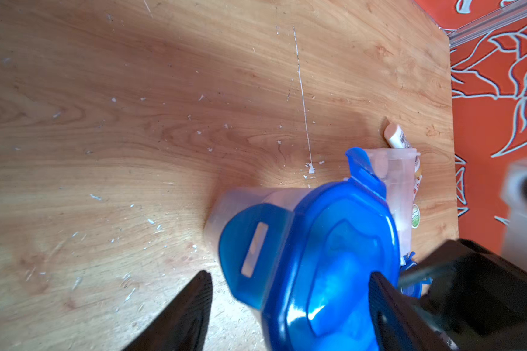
<question>Estimate the distance between the fingertips and the white tube at [397, 138].
a: 25.3 inches
b: 13.3 inches
c: 7.0 inches
d: 3.7 inches</question>
<answer>b: 13.3 inches</answer>
